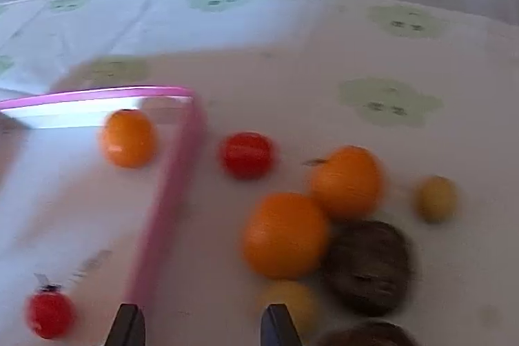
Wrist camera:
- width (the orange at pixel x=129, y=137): 4 cm
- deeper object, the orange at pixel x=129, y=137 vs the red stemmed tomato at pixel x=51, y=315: the orange
